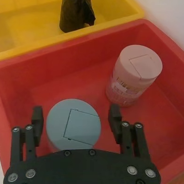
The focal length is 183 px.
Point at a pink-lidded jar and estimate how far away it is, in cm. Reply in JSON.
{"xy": [135, 75], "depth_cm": 19.4}
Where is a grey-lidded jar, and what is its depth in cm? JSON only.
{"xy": [72, 124], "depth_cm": 15.7}
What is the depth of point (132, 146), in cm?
13.4
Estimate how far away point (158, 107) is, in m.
0.258
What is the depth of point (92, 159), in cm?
11.0
